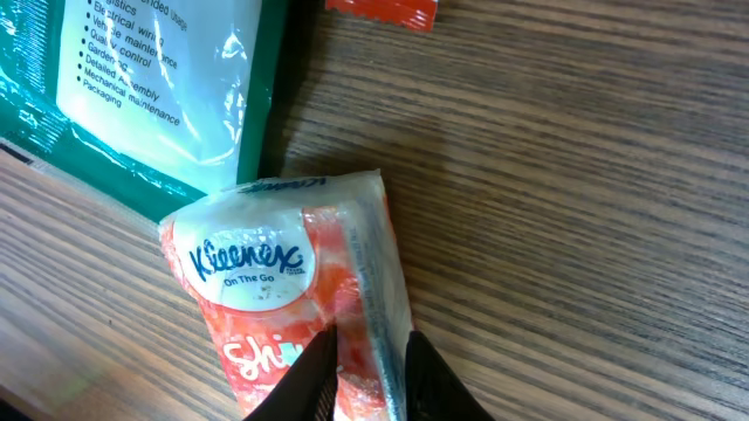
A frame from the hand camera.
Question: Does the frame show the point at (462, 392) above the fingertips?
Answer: no

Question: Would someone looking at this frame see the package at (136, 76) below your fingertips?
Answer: no

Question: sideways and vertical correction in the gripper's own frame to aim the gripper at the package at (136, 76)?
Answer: left by 6.1cm and up by 6.2cm

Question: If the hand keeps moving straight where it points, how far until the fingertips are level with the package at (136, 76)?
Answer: 3.1cm

